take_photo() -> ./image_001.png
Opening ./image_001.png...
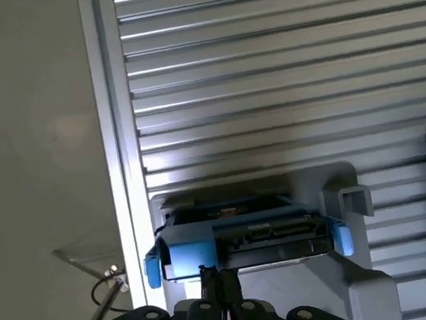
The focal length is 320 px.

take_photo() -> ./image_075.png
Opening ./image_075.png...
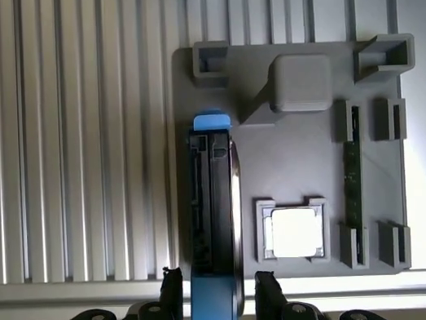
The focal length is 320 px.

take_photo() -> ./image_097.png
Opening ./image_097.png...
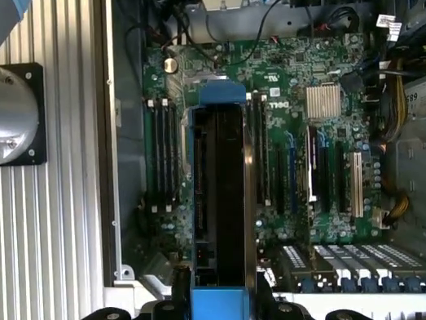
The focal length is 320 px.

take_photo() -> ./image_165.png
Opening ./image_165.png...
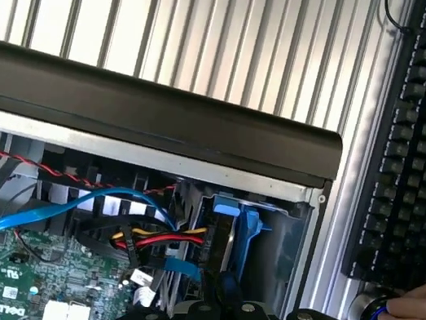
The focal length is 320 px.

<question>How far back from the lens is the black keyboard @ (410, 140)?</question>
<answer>about 36.4 cm</answer>
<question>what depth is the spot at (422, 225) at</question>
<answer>about 37.2 cm</answer>
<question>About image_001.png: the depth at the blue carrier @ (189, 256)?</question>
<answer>about 17.6 cm</answer>
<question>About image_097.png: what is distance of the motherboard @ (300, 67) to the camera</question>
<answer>about 45.3 cm</answer>
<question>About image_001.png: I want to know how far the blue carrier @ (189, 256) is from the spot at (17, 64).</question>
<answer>about 128.5 cm</answer>
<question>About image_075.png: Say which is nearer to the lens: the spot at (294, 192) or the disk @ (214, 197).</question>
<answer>the disk @ (214, 197)</answer>
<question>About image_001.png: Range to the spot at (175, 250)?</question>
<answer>about 17.5 cm</answer>
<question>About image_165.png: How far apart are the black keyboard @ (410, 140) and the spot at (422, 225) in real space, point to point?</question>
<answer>about 9.8 cm</answer>
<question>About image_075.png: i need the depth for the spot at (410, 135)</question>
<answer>about 30.7 cm</answer>
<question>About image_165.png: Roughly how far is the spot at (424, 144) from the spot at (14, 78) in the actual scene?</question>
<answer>about 39.4 cm</answer>
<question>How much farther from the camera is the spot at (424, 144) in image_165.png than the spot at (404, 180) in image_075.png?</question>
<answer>5.9 cm</answer>
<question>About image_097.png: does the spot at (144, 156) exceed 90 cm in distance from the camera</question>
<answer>no</answer>
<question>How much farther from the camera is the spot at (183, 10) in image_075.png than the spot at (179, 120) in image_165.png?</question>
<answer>11.9 cm</answer>
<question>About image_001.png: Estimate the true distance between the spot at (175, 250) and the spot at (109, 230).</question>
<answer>about 106.8 cm</answer>
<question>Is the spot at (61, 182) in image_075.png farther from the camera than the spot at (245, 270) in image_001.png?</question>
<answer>yes</answer>
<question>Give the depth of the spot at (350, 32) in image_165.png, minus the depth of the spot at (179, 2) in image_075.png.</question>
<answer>7.9 cm</answer>
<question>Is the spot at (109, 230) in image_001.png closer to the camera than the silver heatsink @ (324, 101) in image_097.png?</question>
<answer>no</answer>
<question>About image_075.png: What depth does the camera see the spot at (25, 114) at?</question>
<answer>about 29.5 cm</answer>
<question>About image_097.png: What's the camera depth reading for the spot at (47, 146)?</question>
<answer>about 48.5 cm</answer>
